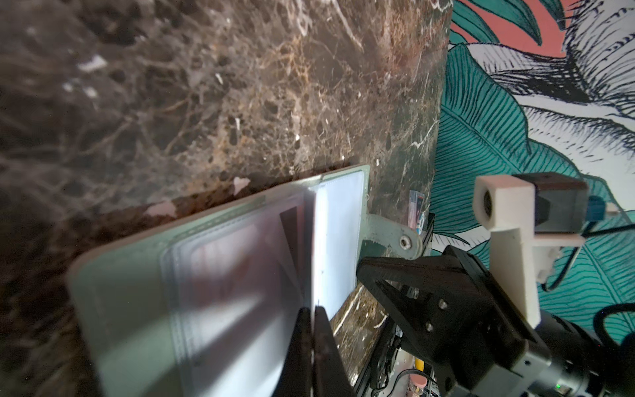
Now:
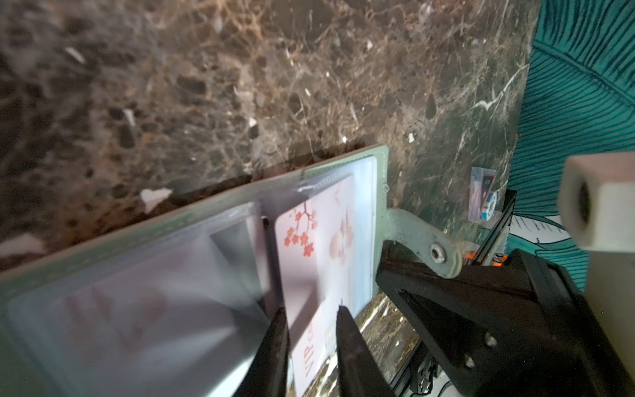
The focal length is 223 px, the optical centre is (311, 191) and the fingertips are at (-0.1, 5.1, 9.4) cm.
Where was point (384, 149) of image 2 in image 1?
[367, 167]
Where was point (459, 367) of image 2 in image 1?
[422, 333]
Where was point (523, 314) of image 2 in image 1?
[461, 280]
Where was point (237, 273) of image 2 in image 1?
[287, 247]
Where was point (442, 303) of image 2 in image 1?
[409, 283]
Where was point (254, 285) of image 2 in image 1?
[295, 261]
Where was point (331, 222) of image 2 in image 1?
[338, 217]
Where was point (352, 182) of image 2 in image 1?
[350, 188]
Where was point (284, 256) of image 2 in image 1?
[316, 237]
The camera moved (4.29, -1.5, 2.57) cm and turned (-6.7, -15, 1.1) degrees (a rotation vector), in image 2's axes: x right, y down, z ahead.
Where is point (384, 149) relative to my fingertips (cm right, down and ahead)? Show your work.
Match in image 1: (367, 167)
Lens distortion: small
With the camera's turn undone = (367, 167) rotated by (6.7, 15, -1.1) degrees = (436, 134)
Disparity in x = 436 − 384 = 52 px
Pixels from centre = 436 − 311 = 125 px
Depth = (focal length × move right − pixels from centre × move ahead) / disparity = (223 × 4.29 − 125 × 2.57) / 52 = (956.67 − 321.25) / 52 = 635.42 / 52 = 12.2 cm
Right of the camera = (x − centre x) × depth / focal length = (384 − 311) × 12.2 / 223 = 4.0 cm
Down from the camera = (y − centre y) × depth / focal length = (149 − 191) × 12.2 / 223 = -2.3 cm
From the fingertips = (right, down, depth) − fingertips = (4.0, -2.3, 12.2) − (-0.1, 5.1, 9.4) = (4.1, -7.4, 2.8) cm
Is that point where the fingertips would close? no
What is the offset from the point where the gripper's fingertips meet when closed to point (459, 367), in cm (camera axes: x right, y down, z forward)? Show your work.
Match in image 1: (422, 333)
Lens distortion: small
With the camera's turn undone = (422, 333) rotated by (6.7, 15, -1.1) degrees = (499, 318)
Disparity in y = 318 − 367 = -49 px
Pixels from centre = 318 − 191 = 127 px
Depth = (focal length × move down − pixels from centre × move ahead) / disparity = (223 × (-1.5) − 127 × 2.57) / (-49) = (-334.5 − 326.39) / (-49) = -660.89 / (-49) = 13.5 cm
Right of the camera ≈ 9.1 cm
Down from the camera ≈ 10.0 cm
From the fingertips = (right, down, depth) − fingertips = (9.1, 10.0, 13.5) − (-0.1, 5.1, 9.4) = (9.2, 4.9, 4.1) cm
Is that point where the fingertips would close? no
